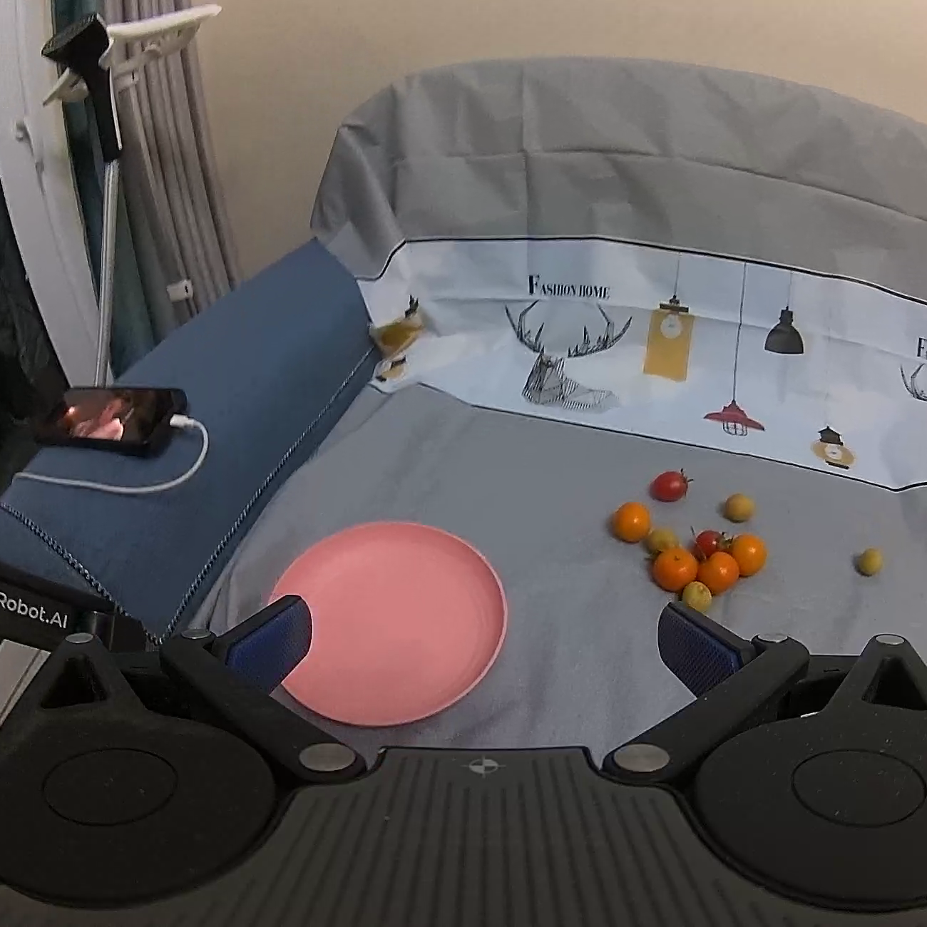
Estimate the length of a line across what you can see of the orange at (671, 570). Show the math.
Actual span ~ 3.9 cm
Opposite edges: (656, 582), (692, 554)
Span in the image = sqrt((692 - 656)**2 + (582 - 554)**2) = 46 px
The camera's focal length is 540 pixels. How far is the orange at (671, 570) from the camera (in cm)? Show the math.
Distance = focal length * actual span / span in the image = 540 * 3.9 / 46 = 45.8 cm
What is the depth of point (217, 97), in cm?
78.7
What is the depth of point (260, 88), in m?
0.768
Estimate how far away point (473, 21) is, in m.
0.622
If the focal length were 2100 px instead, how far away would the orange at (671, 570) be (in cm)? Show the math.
Distance = focal length * actual span / span in the image = 2100 * 3.9 / 46 = 178.0 cm
